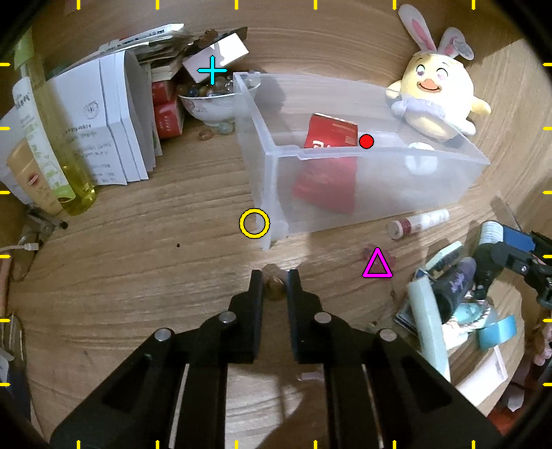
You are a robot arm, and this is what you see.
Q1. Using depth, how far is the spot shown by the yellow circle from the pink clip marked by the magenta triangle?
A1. ~97 millimeters

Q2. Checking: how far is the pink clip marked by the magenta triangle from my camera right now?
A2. ~142 millimeters

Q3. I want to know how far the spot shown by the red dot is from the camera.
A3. ~253 millimeters

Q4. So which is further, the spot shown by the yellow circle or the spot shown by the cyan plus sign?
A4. the spot shown by the cyan plus sign

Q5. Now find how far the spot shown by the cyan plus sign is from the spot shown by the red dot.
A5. ~214 millimeters

